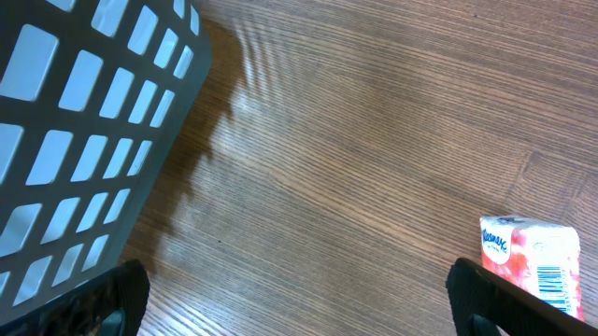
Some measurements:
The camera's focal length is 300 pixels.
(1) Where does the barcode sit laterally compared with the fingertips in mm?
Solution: 135 millimeters right
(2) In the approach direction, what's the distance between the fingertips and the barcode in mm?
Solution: 46 millimeters
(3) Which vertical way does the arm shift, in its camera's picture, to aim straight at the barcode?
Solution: down
